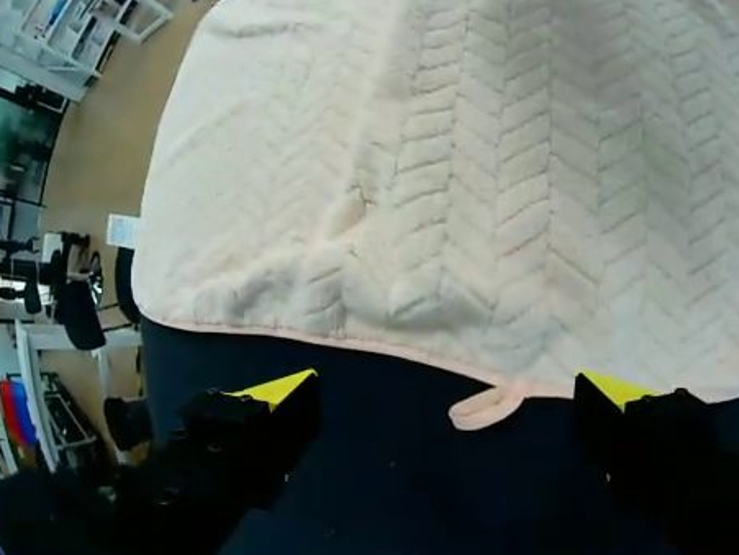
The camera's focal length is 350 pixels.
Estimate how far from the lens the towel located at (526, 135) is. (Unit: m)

Looks like 0.149 m.

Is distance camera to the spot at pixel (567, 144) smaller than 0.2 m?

Yes.

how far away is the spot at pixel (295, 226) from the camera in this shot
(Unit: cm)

The camera is 19.4 cm from the spot at pixel (295, 226).

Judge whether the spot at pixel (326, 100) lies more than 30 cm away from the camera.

No.

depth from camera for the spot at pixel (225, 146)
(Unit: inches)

8.9 in.

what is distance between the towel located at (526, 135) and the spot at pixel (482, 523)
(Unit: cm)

I get 21.3 cm.

